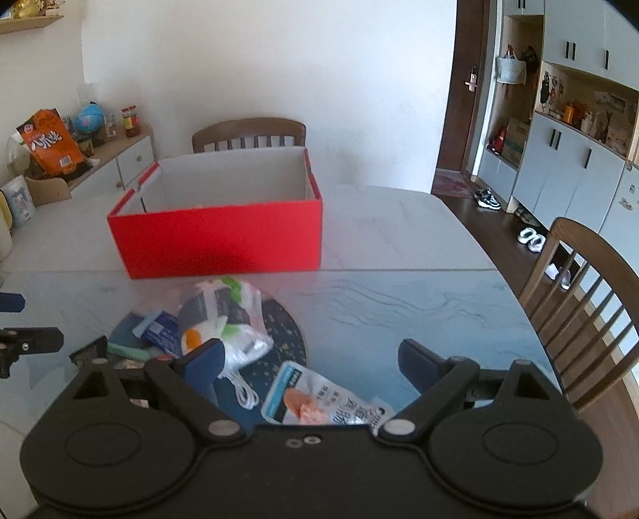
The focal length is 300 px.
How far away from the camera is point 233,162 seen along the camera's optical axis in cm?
47.9

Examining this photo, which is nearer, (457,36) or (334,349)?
(334,349)

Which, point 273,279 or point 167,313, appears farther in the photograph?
point 273,279

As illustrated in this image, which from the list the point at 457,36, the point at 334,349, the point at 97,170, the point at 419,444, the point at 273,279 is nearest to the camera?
the point at 419,444

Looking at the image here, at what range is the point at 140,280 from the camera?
1.230ft

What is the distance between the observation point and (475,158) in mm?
2508

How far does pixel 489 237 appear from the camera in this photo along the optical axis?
6.168 ft

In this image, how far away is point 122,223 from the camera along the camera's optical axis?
310mm

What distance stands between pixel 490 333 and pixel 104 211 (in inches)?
29.55

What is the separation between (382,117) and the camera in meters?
1.076

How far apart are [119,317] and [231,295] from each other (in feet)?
0.557

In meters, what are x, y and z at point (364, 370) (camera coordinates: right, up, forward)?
(0.052, -0.098, 0.286)

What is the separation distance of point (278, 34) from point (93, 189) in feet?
2.788

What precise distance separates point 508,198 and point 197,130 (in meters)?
2.433

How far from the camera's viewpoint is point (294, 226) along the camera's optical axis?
1.137ft

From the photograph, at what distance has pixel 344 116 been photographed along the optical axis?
3.529 feet

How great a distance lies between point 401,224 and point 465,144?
2784mm

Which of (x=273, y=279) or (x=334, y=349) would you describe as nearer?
(x=334, y=349)

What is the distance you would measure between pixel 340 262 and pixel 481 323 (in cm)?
21.0

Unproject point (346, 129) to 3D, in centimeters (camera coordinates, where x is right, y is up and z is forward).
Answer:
(13.4, 58.8, 111.4)

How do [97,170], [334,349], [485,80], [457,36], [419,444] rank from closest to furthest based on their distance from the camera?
[419,444] < [334,349] < [97,170] < [457,36] < [485,80]

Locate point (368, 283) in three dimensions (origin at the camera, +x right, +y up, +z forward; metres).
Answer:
(0.072, -0.013, 0.384)

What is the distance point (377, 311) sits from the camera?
34.8 cm
